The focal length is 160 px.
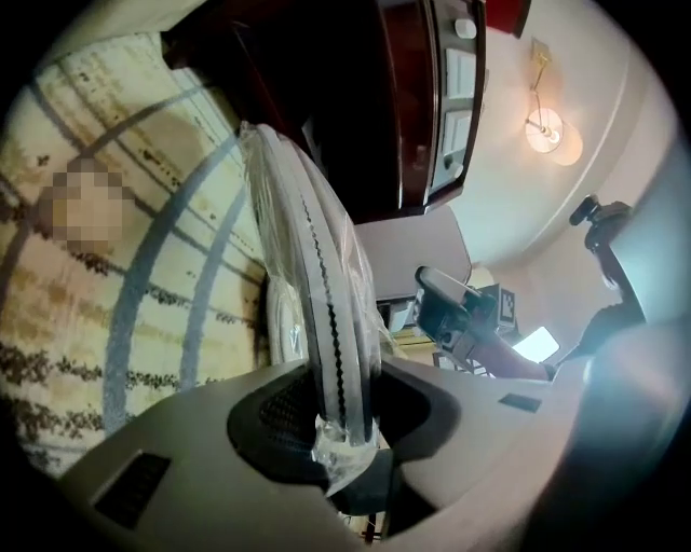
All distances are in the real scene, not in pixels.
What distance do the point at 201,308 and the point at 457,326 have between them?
0.360 meters

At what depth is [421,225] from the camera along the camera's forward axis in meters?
0.760

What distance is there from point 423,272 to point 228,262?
30.1cm

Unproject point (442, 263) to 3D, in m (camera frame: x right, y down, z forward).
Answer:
(0.423, -0.034, 0.627)

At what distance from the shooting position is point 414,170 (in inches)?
11.36

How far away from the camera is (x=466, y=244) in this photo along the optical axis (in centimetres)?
135.0

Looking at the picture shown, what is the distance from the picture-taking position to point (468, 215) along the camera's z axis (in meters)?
1.022

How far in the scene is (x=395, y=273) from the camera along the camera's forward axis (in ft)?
2.177

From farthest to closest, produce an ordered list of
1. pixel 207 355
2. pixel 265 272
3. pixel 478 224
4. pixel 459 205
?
pixel 478 224
pixel 459 205
pixel 265 272
pixel 207 355

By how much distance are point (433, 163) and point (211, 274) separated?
44.2 centimetres

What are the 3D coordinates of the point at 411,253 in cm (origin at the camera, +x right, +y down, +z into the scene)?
(31.0, -7.9, 69.0)

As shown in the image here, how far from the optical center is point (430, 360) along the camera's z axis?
6.594 ft

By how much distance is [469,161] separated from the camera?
0.299 metres

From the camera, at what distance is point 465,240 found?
1308 millimetres

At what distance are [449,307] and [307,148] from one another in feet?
1.376

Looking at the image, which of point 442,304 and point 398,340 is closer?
point 442,304

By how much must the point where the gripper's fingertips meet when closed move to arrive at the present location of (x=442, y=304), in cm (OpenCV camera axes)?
(14.4, -0.3, 11.3)

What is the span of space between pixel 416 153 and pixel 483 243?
166.6 centimetres

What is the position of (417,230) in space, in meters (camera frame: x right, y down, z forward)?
(0.371, -0.204, 0.751)

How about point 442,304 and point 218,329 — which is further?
point 442,304

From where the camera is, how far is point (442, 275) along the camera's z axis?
21.6 cm

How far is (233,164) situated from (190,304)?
10.15 inches

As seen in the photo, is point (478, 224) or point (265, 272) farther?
point (478, 224)

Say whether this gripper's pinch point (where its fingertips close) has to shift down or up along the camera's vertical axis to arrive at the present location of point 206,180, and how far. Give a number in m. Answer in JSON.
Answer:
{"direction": "up", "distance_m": 0.193}

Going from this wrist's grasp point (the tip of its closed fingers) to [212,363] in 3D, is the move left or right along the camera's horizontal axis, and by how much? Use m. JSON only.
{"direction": "left", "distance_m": 0.181}

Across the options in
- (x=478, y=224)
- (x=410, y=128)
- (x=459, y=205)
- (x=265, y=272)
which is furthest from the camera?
(x=478, y=224)

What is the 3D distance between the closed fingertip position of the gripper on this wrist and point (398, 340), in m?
2.206
